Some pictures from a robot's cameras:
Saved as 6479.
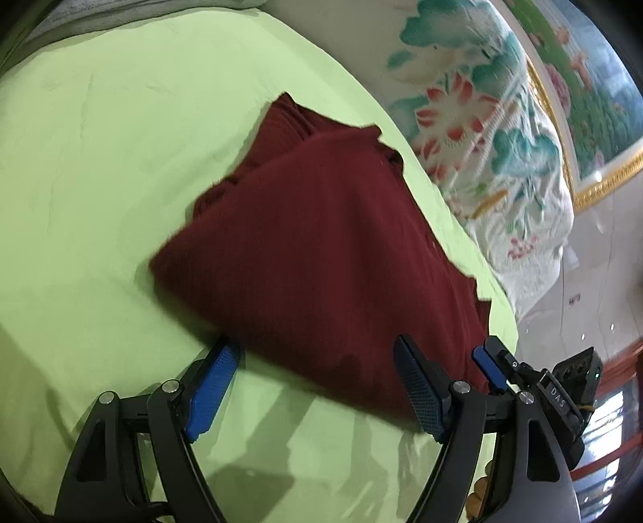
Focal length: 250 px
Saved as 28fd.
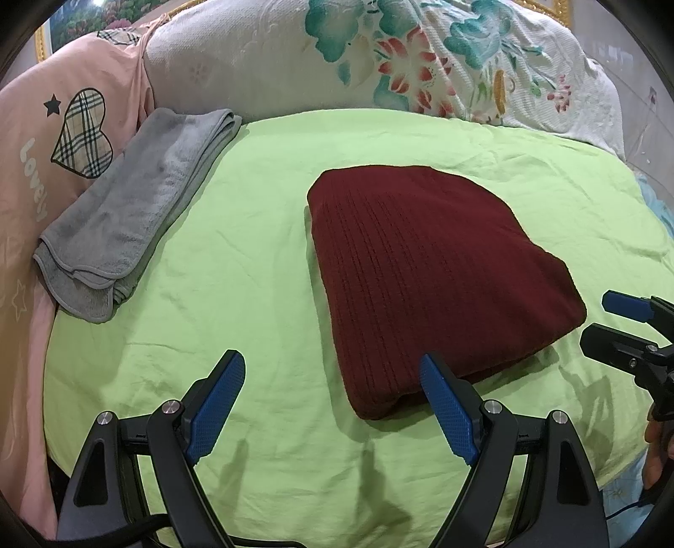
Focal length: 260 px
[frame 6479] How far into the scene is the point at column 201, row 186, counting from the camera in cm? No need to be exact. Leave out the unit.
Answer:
13
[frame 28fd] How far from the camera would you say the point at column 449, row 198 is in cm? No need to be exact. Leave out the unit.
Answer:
26
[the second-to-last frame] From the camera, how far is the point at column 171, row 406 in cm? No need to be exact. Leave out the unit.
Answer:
6
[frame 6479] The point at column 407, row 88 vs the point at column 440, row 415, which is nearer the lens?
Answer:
point at column 440, row 415
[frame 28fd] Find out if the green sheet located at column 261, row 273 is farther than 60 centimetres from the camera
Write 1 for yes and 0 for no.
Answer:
0
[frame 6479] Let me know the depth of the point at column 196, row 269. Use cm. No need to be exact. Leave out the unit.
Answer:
9
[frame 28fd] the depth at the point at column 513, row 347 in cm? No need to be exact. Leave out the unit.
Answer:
15
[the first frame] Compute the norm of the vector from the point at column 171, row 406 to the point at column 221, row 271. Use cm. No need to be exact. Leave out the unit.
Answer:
6
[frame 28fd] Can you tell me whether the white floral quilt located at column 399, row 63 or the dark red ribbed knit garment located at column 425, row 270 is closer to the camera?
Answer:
dark red ribbed knit garment
